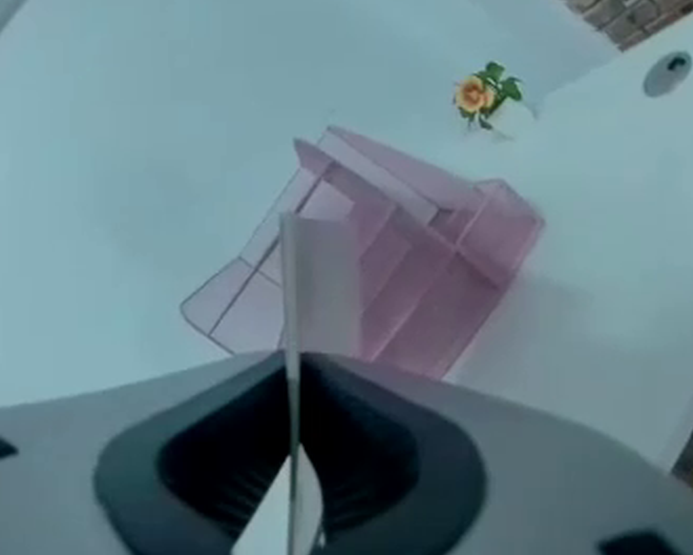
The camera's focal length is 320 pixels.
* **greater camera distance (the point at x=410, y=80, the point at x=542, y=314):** point at x=410, y=80
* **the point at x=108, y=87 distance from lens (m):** 0.54
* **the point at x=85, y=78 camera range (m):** 0.52
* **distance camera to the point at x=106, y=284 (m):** 0.61
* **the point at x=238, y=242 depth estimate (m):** 0.64
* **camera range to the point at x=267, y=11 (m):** 0.56
